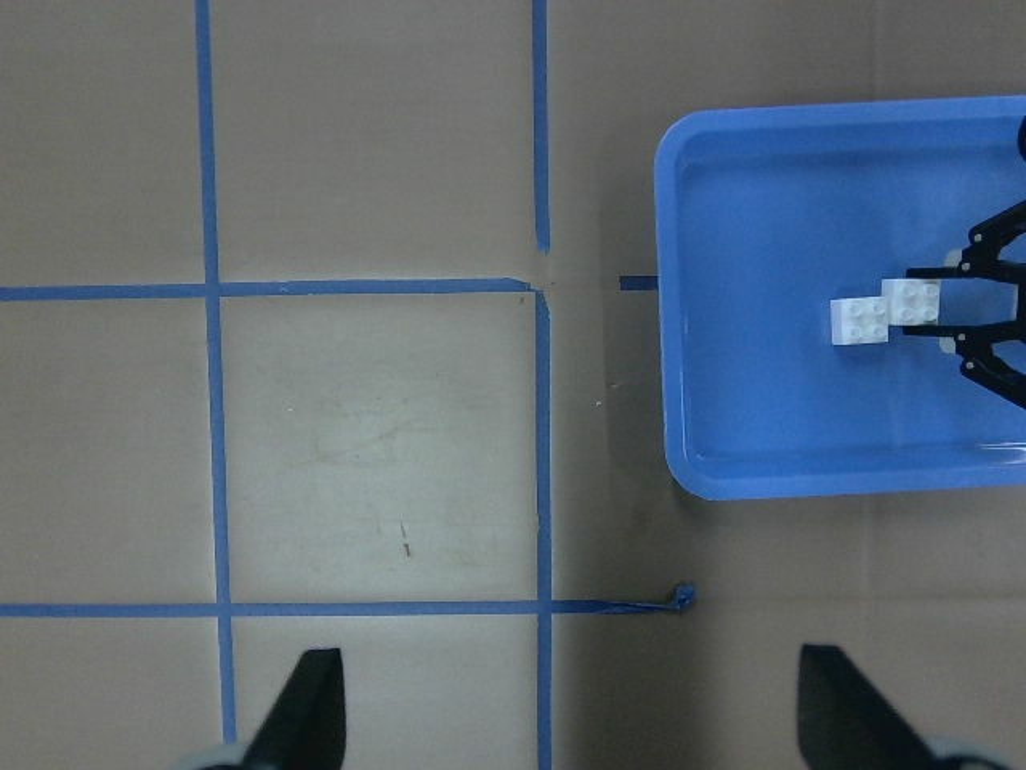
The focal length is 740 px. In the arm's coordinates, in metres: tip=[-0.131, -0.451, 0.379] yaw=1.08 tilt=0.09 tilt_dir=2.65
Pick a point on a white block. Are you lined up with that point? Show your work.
White block: at (860, 316)
Spot straight below the gripper: (539, 452)
Offset right in the picture: about 0.224 m
Offset up in the picture: about 0.092 m
Picture right, in the arm's axes = (cos(yaw), sin(yaw)) = (cos(1.08), sin(1.08)) = (0.471, 0.882)
Picture up, in the arm's axes = (-sin(yaw), cos(yaw)) = (-0.882, 0.471)
Move = offset right * picture right + offset up * picture up = 0.224 * (0.471, 0.882) + 0.092 * (-0.882, 0.471) = (0.024, 0.241) m
Goal = tip + move = (-0.131, -0.451) + (0.024, 0.241) = (-0.107, -0.210) m
Length of the move = sqrt(0.024^2 + 0.241^2) = 0.242 m
Lined up (within 0.02 m)? 0.242 >= 0.02, so no
